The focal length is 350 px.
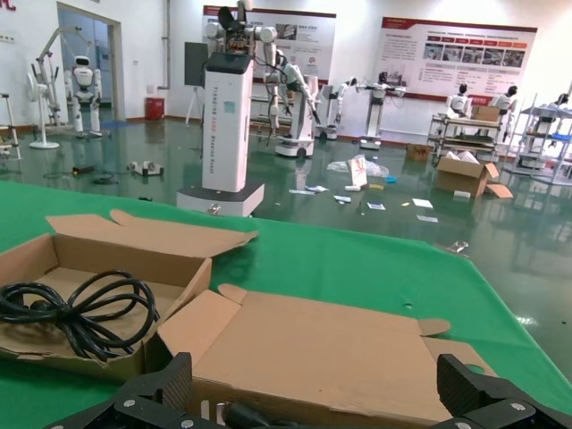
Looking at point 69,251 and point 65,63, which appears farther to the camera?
point 65,63

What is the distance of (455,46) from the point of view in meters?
6.027

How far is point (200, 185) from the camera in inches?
107.78

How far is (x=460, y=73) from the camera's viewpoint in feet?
20.100

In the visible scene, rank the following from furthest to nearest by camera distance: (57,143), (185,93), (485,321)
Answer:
1. (185,93)
2. (57,143)
3. (485,321)

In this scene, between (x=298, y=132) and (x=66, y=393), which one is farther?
(x=298, y=132)

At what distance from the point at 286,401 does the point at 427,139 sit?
22.732ft

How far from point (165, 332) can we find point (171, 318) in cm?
2.6

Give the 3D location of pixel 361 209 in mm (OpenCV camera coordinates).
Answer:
(742, -71, 3542)

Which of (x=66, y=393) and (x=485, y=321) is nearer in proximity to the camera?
(x=66, y=393)

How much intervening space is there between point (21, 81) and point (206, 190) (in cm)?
412.7

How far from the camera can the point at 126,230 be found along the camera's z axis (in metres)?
0.626

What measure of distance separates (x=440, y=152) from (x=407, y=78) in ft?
4.940

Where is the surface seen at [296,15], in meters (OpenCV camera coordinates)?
(0.152, -3.666, 6.339)

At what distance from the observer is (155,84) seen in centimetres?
677.1

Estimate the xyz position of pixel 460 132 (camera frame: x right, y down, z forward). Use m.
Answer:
(2.989, -1.452, 6.021)

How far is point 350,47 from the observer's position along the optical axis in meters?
6.335

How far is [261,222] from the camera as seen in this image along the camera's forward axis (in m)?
0.781

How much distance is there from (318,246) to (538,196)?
5.416 meters

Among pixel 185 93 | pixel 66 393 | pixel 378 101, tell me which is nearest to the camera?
pixel 66 393

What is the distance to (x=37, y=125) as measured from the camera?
5.088m

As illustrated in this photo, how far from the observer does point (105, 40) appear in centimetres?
589.4

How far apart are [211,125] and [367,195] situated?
216.3 cm
